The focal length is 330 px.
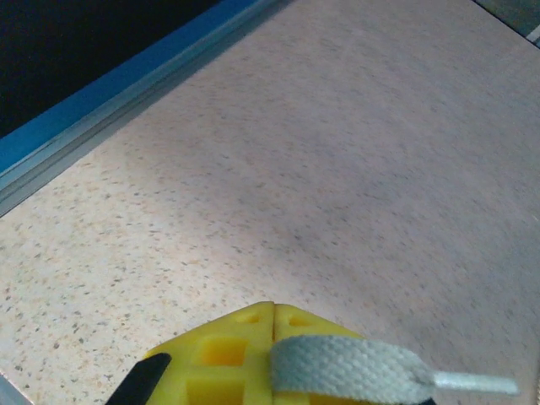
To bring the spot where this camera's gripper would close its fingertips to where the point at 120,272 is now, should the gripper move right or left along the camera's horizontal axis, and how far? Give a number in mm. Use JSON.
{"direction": "left", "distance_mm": 118}

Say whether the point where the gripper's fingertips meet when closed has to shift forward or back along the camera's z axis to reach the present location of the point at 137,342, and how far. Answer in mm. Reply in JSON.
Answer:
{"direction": "forward", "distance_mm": 147}

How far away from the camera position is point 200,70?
13.55 inches

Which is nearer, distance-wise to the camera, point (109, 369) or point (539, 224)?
point (109, 369)

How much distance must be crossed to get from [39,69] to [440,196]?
39.7cm

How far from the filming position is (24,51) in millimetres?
252

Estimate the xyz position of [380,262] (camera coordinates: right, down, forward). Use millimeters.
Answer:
(103, 57, 305)

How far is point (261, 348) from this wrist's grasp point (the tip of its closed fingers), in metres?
0.027

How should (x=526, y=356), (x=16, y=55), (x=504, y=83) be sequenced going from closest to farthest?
(x=16, y=55), (x=526, y=356), (x=504, y=83)

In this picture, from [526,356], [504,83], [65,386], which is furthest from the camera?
[504,83]

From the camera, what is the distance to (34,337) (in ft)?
0.749

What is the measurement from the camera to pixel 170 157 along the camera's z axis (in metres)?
0.300

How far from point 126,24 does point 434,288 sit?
15.20 inches

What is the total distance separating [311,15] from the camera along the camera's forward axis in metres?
0.410

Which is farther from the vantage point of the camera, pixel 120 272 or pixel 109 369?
pixel 120 272

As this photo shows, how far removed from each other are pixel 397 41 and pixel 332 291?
1.112 ft

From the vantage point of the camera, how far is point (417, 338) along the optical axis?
286 mm

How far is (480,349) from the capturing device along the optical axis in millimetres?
294

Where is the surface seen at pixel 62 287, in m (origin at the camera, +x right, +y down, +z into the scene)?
(-0.155, 0.064, 0.243)

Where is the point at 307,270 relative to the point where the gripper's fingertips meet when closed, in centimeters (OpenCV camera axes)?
(3.2, 2.6, 19.5)

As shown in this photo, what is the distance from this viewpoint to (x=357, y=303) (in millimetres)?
286

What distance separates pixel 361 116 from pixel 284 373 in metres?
0.347

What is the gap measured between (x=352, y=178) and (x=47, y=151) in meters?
0.284

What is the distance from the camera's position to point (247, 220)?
0.293m

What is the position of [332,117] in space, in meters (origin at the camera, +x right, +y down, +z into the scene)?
(0.068, -0.092, 0.356)

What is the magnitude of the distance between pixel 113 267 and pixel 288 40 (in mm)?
310

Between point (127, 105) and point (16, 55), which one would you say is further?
point (127, 105)
